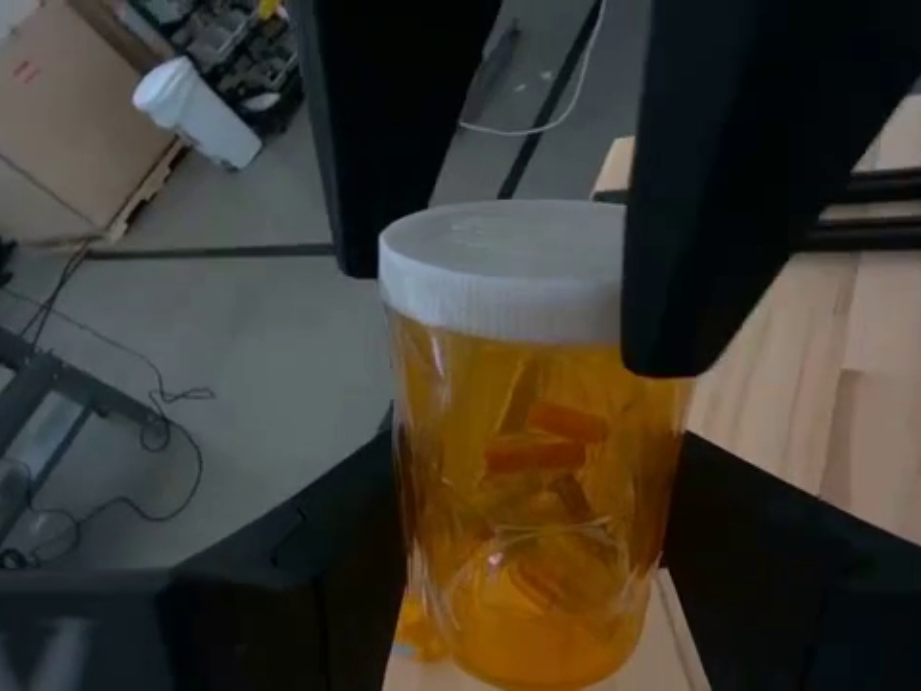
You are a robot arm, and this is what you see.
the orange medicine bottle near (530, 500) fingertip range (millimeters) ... 32
